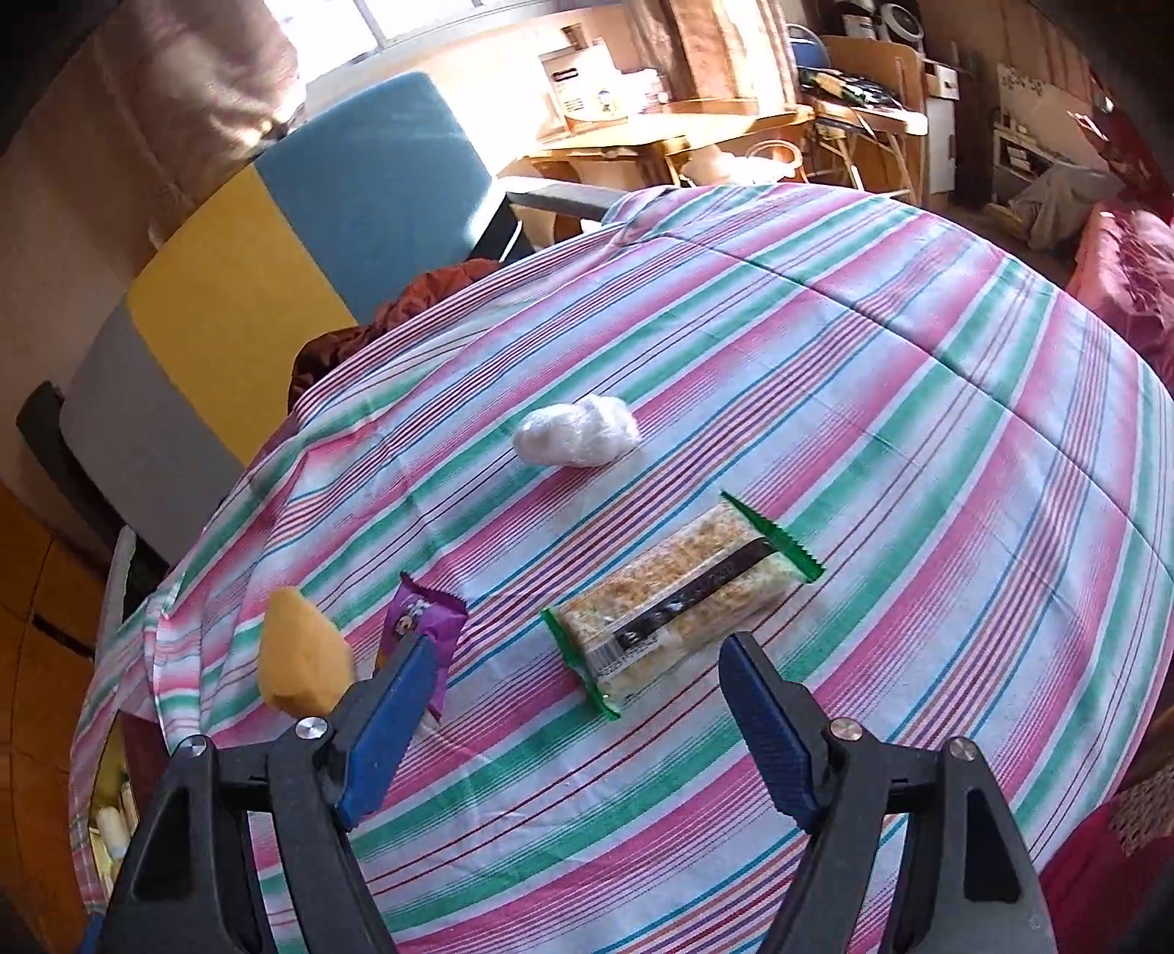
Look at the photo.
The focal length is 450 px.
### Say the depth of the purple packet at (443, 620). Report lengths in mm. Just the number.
195

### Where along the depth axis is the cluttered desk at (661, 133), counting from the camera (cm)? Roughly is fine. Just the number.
59

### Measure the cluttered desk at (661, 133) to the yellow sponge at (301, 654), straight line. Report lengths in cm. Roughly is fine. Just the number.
90

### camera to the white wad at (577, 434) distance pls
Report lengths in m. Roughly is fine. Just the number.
0.23

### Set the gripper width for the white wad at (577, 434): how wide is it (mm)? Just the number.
36

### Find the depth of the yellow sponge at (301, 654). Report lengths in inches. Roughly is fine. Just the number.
7

